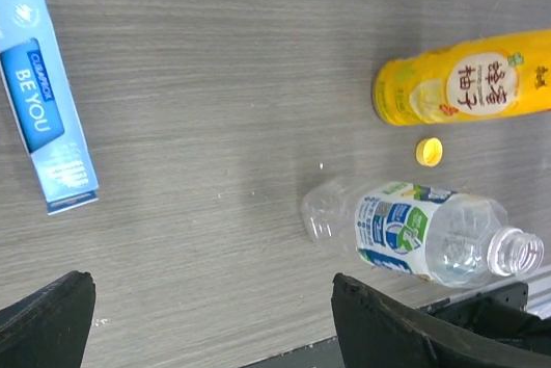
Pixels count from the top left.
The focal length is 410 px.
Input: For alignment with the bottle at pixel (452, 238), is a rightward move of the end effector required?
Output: Yes
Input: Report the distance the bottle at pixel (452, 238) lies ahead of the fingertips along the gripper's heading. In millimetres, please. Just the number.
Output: 81
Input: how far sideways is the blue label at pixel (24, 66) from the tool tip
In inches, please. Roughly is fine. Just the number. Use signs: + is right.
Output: -5
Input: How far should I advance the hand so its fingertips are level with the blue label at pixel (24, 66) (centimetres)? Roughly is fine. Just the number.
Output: 17
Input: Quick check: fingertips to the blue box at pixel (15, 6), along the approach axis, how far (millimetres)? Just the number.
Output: 184
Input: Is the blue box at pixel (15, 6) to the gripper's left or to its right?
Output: left
